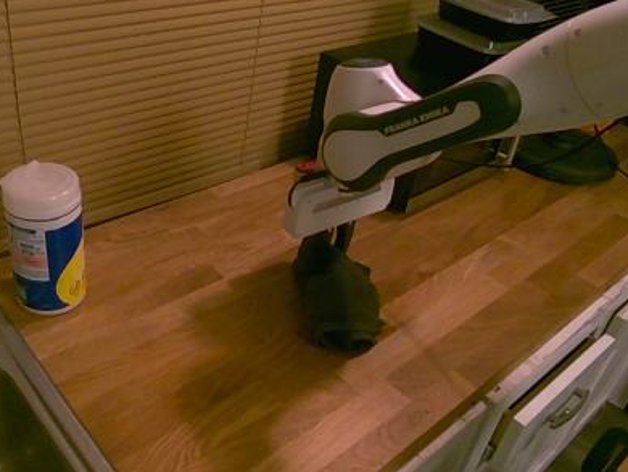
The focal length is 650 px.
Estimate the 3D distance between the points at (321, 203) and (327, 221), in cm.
3.7
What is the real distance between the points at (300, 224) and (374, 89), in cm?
21.6
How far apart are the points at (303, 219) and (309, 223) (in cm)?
1.7
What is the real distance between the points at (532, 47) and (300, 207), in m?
0.372
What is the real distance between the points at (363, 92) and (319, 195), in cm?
16.0
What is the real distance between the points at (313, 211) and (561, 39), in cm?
40.7
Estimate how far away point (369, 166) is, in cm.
76.4
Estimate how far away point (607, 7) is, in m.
0.600
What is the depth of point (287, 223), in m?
0.946
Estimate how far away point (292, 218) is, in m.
0.935
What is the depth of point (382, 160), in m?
0.750
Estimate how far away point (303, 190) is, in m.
0.924
